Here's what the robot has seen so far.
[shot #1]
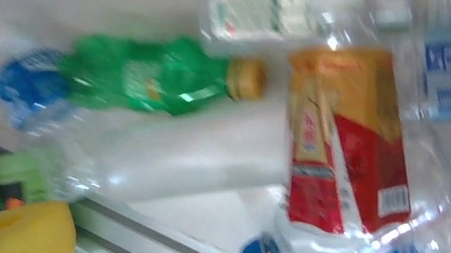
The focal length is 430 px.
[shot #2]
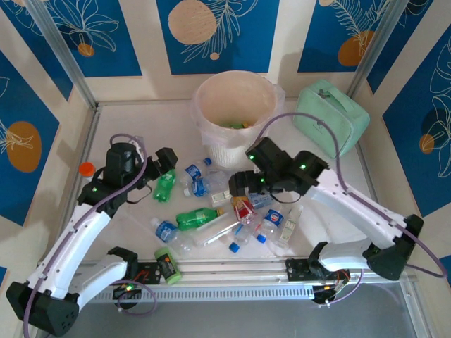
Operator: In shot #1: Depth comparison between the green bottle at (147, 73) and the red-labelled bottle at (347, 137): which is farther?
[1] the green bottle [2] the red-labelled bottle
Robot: [1]
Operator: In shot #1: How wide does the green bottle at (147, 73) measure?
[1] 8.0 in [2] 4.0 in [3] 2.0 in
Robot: [3]
